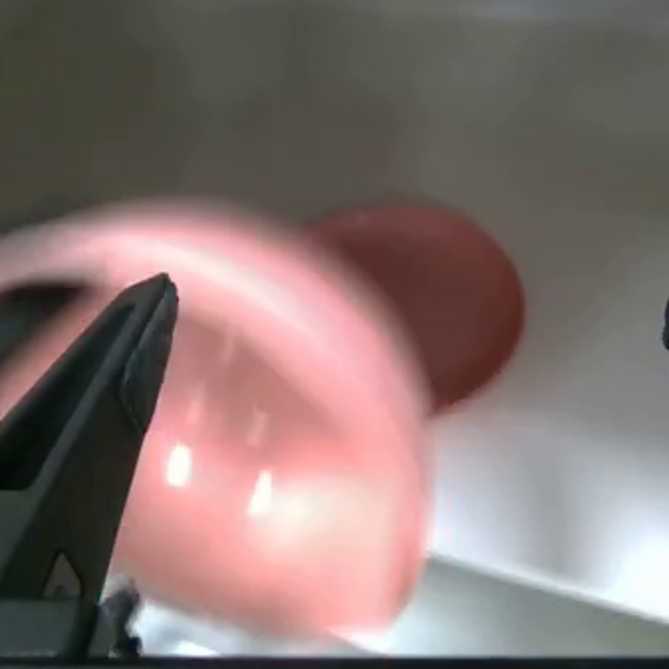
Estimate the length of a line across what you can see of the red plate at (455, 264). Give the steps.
True size ≈ 7.3 cm
Edges: (391, 309), (492, 239)
Size in pixels = sqrt((492 - 391)^2 + (309 - 239)^2) = 123 px
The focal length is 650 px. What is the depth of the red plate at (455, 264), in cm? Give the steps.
Distance = focal length * true size / size in pixels = 650 * 7.3 / 123 = 38.6 cm
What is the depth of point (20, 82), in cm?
54.1
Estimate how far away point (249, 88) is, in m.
0.51
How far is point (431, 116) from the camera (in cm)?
47.3
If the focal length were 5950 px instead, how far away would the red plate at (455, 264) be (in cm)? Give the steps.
Distance = focal length * true size / size in pixels = 5950 * 7.3 / 123 = 353.1 cm
